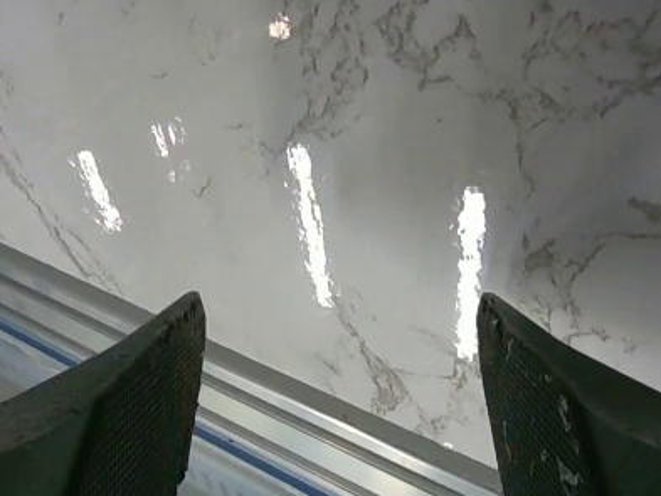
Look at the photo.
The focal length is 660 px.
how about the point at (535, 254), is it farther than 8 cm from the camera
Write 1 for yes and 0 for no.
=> 1
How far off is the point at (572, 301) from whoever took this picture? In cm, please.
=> 14.7 cm, roughly.
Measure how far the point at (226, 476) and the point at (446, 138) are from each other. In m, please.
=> It's about 0.244 m.
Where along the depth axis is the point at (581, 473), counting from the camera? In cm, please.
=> The camera is 8.4 cm from the point at (581, 473).
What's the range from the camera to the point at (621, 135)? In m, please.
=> Approximately 0.116 m.
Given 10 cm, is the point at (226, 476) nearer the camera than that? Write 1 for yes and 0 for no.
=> 0
